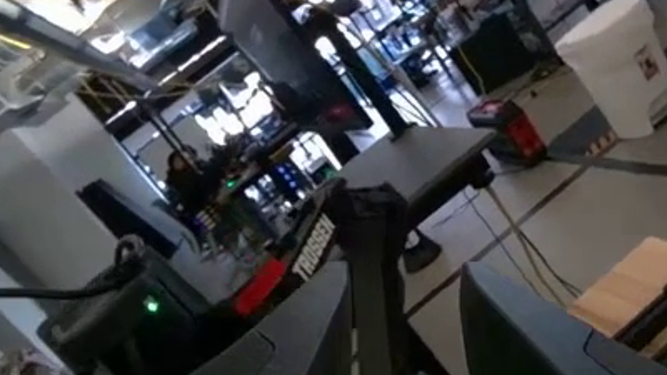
How far away does the spot at (452, 260) sit from the point where this was shot? No need to be exact.
=> 9 ft
How far away does the spot at (557, 300) sit from the point where this was shot? No need to be exact.
=> 7 ft
How far away does the spot at (531, 195) sit from the point where this was shot? No need to be exact.
=> 9 ft
How far away does the spot at (142, 347) sit from the point where this was shot? No need to be exact.
=> 1 ft
How far away does the spot at (424, 25) sit from the point where this was shot? No need to be exact.
=> 16 ft
How far away does the spot at (64, 159) sit from the point where this was shot? No need to be exact.
=> 16 ft
please estimate depth for the spot at (47, 102)
No need to be exact.
=> 16 ft
I want to know how far the spot at (64, 159) is from the spot at (557, 300). No need to be exact.
=> 15 ft
